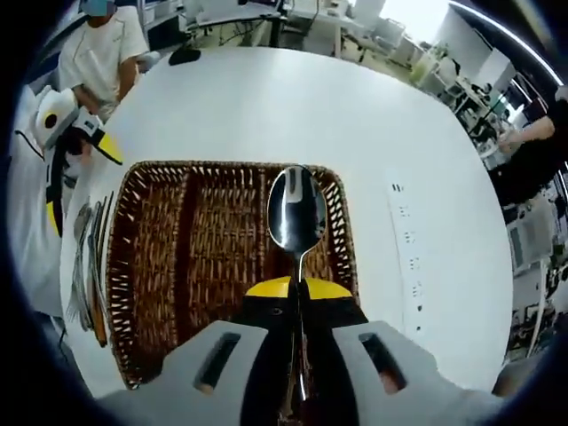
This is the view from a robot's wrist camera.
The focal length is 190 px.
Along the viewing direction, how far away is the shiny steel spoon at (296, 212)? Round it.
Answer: The shiny steel spoon at (296, 212) sits about 12 cm away.
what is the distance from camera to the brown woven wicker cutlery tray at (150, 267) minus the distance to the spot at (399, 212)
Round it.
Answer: Depth difference is -10 cm.
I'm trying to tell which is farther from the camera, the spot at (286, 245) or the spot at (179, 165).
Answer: Looks like the spot at (179, 165).
